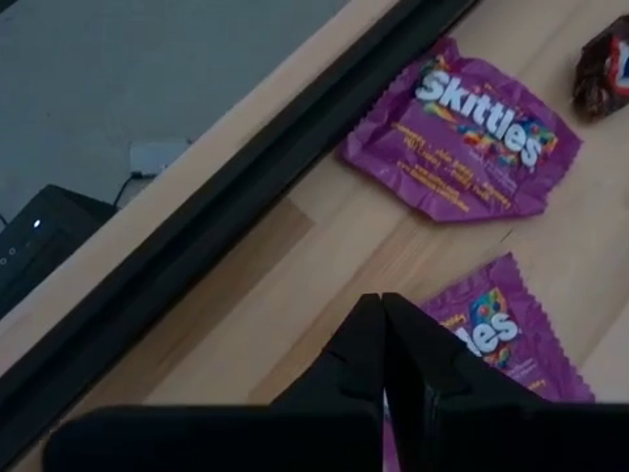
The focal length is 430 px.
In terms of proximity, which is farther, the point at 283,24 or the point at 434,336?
the point at 283,24

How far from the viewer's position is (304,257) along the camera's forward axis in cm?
16.5

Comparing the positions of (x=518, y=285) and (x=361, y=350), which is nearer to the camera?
(x=361, y=350)

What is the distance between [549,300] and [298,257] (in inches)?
4.02

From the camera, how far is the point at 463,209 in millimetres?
164

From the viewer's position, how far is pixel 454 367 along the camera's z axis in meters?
0.065

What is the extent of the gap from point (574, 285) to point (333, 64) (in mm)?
129

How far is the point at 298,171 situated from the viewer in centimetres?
15.8

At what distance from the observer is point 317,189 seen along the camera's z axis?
0.170m

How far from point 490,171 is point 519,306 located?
2.14 inches

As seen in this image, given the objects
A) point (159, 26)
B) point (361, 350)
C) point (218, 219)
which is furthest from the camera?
point (159, 26)

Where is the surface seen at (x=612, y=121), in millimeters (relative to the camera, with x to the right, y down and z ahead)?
(131, -50, 179)

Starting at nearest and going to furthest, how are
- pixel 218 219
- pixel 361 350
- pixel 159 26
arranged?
pixel 361 350 < pixel 218 219 < pixel 159 26

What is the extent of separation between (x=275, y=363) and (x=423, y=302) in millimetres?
61

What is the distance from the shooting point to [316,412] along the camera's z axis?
0.035 meters

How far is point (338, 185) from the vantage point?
17.1 cm

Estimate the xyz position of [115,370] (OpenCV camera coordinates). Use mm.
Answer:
(-72, 49, 157)

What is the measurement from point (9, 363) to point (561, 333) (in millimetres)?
207

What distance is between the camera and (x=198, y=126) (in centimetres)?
112.3

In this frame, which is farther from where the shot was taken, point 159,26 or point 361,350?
point 159,26

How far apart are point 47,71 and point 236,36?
1.626 feet

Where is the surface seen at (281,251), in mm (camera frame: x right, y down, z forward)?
(-13, 6, 166)

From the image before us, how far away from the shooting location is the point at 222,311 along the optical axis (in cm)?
16.1
